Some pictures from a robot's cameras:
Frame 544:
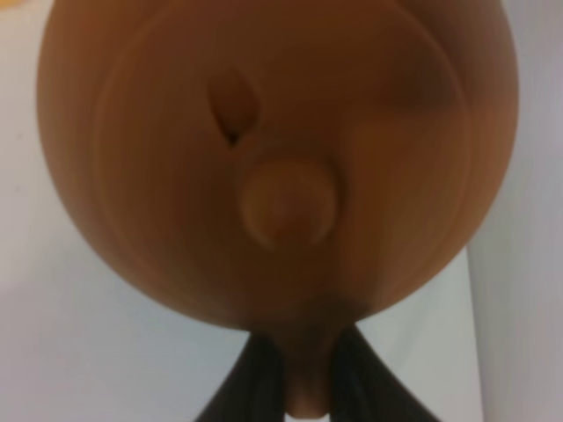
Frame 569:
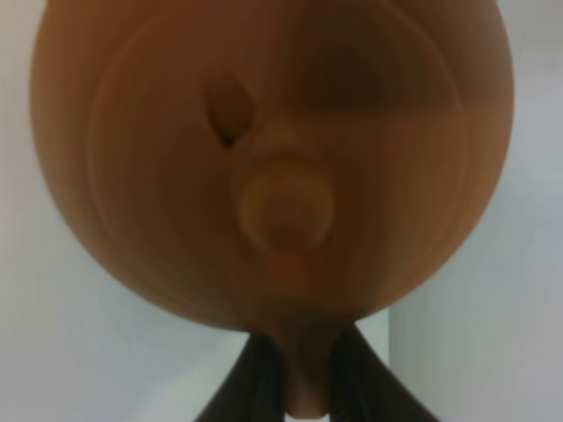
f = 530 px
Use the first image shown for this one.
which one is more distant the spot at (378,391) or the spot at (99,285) spot at (99,285)
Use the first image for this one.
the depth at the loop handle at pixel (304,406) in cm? 10.5
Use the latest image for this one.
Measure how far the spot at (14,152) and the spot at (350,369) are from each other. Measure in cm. 9.9
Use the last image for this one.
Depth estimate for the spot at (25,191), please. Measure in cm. 13.8
